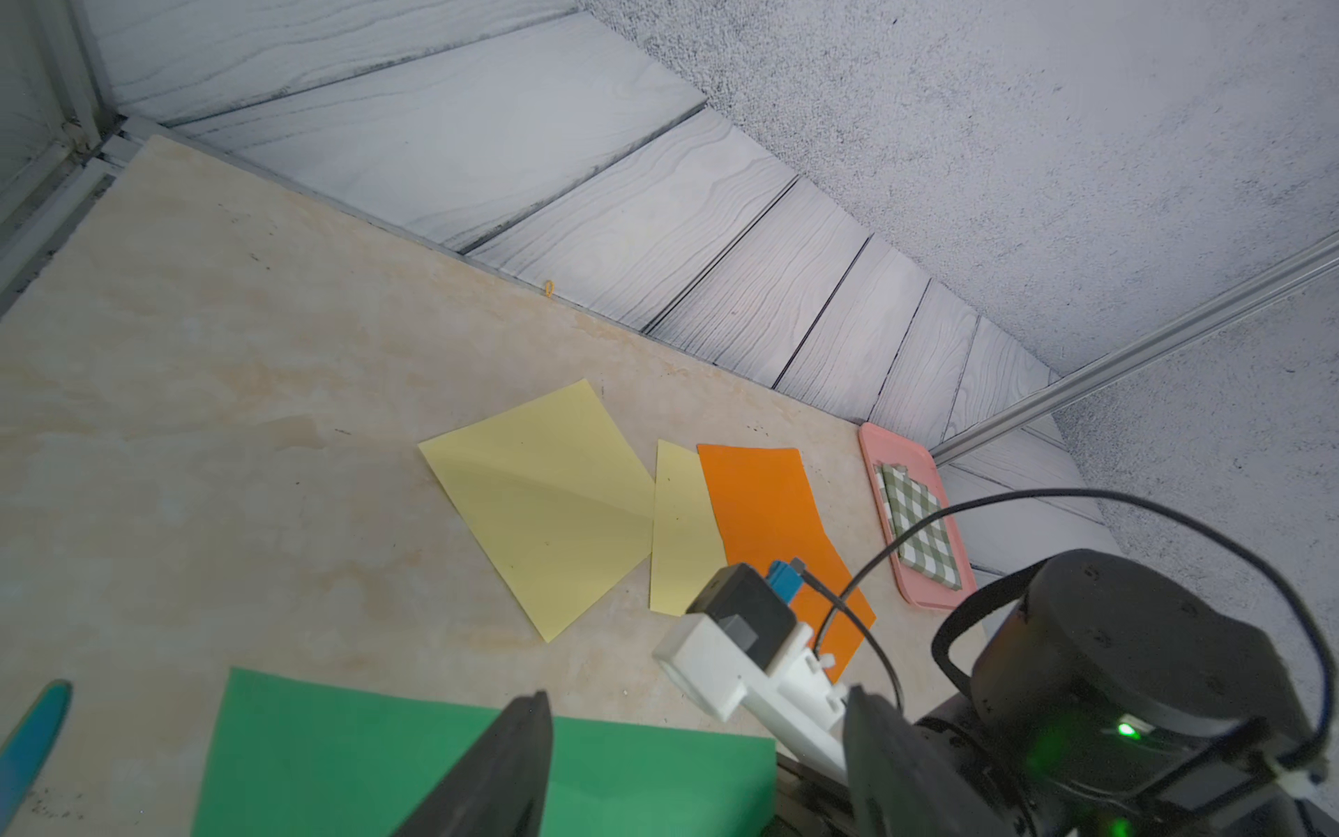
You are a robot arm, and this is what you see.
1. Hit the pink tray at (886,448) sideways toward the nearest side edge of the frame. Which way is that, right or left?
Right.
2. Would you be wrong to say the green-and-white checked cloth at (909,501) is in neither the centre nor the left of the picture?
No.
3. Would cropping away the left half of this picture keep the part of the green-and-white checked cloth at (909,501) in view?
Yes.
